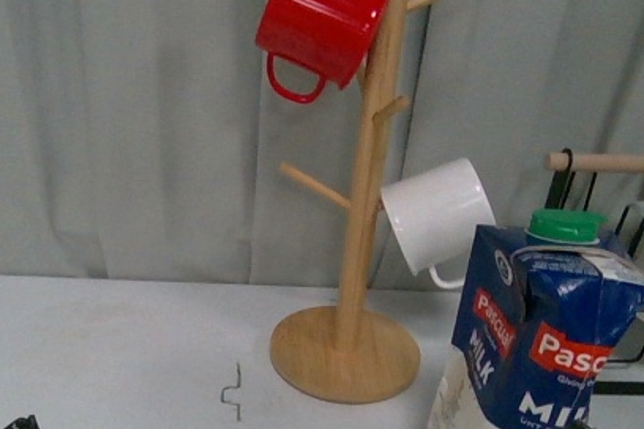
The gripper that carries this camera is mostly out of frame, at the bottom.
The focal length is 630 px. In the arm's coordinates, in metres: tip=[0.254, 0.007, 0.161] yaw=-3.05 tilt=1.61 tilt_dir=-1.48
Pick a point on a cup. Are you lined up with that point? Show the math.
Cup: pixel (327, 5)
Going straight down, the gripper lands: below the picture
Gap right in the picture ≈ 0.048 m
Gap up in the picture ≈ 0.323 m
Picture right, in the arm's axes = (cos(yaw), sin(yaw)) = (cos(-3.05), sin(-3.05)) = (-0.996, -0.091)
Picture up, in the arm's axes = (-sin(yaw), cos(yaw)) = (0.091, -0.996)
Move = gap right × picture right + gap up × picture up = 0.048 × (-0.996, -0.091) + 0.323 × (0.091, -0.996) = (-0.018, -0.326) m
New position = tip + move = (0.254, 0.007) + (-0.018, -0.326) = (0.236, -0.319) m
Distance to move = √((-0.018)² + (-0.326)²) = 0.326 m
Lined up (within 0.02 m)? 0.326 ≥ 0.02, so no
